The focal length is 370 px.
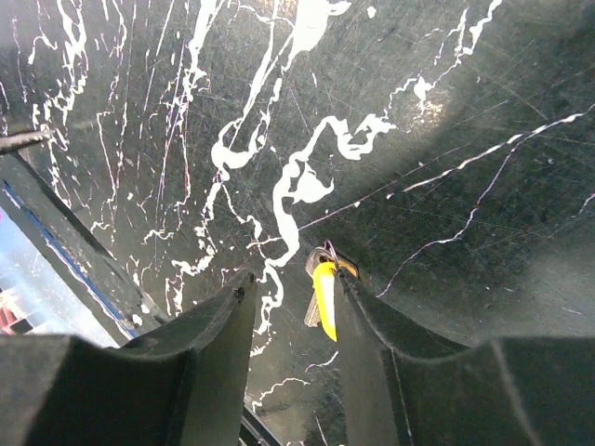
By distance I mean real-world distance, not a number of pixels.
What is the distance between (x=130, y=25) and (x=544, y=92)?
180 mm

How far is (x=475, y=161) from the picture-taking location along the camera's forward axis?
11.2cm

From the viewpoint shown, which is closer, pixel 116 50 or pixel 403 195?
pixel 403 195

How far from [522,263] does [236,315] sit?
3.62 inches

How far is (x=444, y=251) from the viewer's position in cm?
13.1

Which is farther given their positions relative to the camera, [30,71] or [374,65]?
[30,71]

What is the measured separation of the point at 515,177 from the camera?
4.25 inches

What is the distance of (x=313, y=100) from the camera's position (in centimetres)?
13.6

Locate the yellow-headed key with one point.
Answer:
[324, 297]

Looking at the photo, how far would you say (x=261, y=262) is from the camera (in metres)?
0.196

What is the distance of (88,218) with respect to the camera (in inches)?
12.20

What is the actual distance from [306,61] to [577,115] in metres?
0.085

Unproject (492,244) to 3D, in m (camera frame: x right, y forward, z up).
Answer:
(0.065, 0.120, -0.006)

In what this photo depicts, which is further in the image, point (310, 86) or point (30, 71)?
point (30, 71)

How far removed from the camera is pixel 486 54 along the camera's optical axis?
0.099m

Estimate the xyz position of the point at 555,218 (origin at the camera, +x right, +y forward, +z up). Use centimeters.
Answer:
(7.6, 10.6, 0.2)

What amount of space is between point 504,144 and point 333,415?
0.183m

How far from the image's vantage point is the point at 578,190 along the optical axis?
100mm
